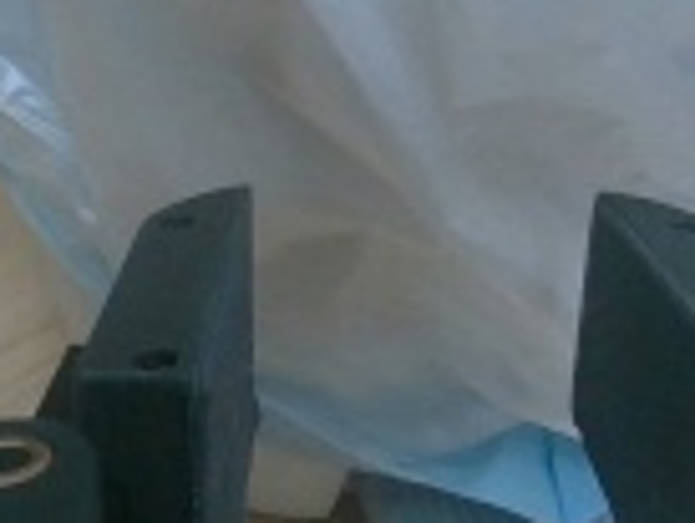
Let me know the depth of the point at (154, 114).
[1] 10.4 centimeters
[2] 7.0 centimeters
[1] 10.4 centimeters
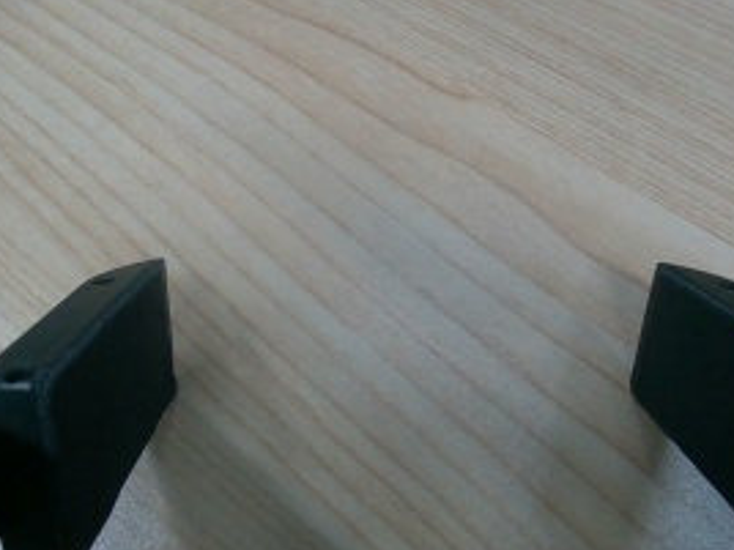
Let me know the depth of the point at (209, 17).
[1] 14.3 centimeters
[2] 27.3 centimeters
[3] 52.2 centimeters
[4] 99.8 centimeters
[1] 14.3 centimeters
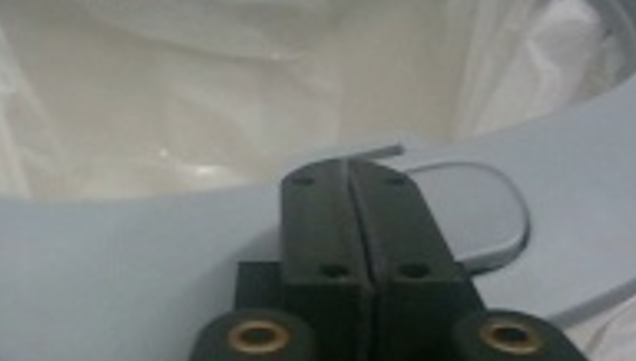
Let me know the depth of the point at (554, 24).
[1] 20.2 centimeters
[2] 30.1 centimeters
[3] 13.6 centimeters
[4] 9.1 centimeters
[1] 20.2 centimeters
